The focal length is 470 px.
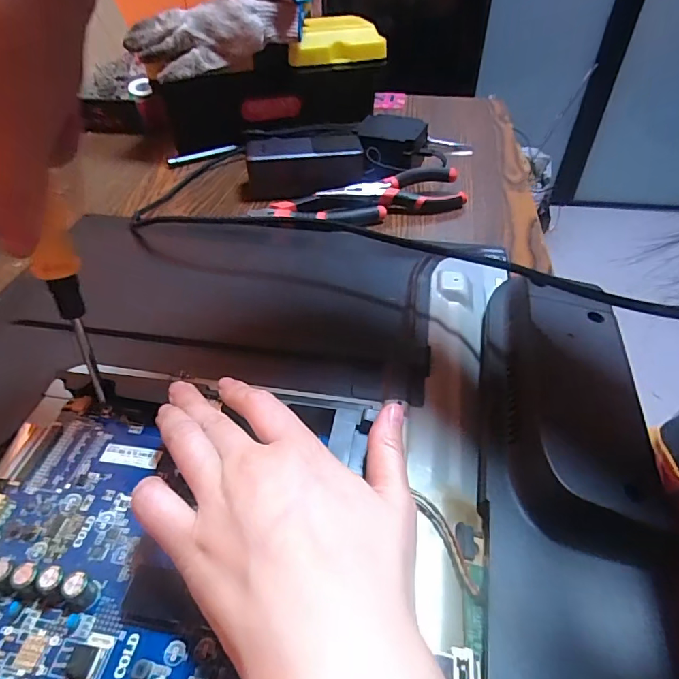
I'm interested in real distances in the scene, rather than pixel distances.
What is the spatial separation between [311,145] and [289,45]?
5.56 inches

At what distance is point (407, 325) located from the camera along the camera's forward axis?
32.3 cm

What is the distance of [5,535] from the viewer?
0.206 meters

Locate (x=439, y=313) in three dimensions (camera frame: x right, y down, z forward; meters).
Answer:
(0.071, -0.019, 0.336)

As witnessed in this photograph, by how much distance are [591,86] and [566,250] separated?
0.490 metres

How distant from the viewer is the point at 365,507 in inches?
6.69

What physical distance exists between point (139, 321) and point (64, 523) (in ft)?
0.477

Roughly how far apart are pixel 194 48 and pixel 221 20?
0.042 meters

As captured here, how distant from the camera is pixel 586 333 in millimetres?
292

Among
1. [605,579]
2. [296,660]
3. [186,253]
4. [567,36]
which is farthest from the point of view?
[567,36]

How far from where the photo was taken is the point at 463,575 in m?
0.210

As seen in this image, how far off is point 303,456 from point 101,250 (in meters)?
0.305

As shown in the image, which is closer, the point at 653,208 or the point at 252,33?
the point at 252,33

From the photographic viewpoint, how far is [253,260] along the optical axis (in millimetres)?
377

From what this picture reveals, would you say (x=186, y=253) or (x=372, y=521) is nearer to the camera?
(x=372, y=521)

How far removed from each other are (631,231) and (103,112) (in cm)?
167.2

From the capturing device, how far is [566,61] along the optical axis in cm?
151.0

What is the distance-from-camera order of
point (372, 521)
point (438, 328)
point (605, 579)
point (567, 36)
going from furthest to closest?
point (567, 36) → point (438, 328) → point (605, 579) → point (372, 521)

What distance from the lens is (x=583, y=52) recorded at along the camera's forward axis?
1495 mm

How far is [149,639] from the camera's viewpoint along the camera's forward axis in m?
0.180

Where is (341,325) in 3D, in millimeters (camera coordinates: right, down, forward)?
(1, -9, 317)

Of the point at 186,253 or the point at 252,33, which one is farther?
the point at 252,33

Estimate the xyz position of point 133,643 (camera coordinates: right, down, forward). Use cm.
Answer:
(-7.9, 11.7, 17.9)
